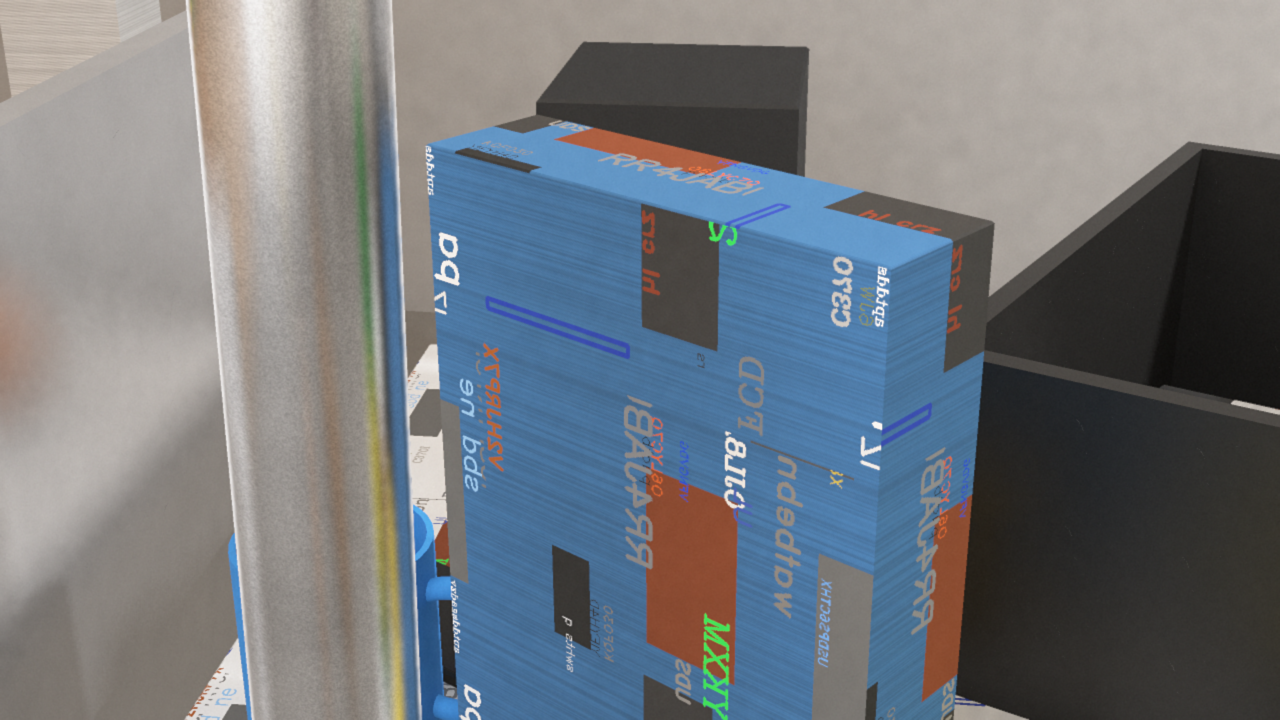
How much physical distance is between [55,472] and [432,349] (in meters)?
0.428

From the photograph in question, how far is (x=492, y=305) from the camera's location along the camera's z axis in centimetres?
58.5

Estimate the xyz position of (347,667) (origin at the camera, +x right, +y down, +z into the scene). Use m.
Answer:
(-0.073, 0.076, 0.407)

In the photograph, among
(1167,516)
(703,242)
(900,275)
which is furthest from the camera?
(1167,516)

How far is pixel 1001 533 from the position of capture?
0.724 meters

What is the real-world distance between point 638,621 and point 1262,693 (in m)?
0.281

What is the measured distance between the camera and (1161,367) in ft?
3.405

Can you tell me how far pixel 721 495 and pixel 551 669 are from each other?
0.132m

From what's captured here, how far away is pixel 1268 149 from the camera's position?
2.964m

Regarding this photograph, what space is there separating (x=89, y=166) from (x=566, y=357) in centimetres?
32.7

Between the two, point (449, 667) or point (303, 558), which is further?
point (449, 667)

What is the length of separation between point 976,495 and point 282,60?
45.8 cm

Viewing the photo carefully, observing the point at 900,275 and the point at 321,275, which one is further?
the point at 900,275

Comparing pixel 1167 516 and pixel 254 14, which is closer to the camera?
pixel 254 14

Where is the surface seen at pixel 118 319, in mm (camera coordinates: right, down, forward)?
(-259, -20, 812)

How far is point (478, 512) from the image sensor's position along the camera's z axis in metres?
0.627

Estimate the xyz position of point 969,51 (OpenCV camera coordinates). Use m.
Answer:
(0.603, -0.564, 2.994)

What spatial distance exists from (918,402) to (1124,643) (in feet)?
0.896

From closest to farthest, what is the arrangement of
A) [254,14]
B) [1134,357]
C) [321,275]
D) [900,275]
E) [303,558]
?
[254,14] → [321,275] → [303,558] → [900,275] → [1134,357]

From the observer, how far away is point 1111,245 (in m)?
0.885

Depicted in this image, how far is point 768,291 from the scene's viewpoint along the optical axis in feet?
1.622

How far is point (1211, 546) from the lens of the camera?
67.1cm

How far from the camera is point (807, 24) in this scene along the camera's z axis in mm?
3029
